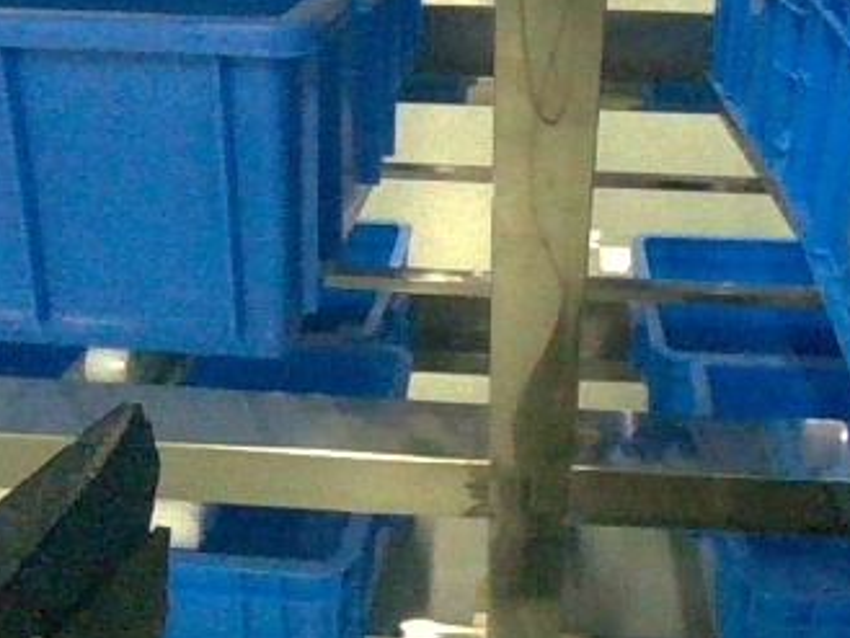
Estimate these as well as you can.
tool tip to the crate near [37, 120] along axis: 352 mm.
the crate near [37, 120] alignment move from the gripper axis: Left: 217 mm, then down: 148 mm.
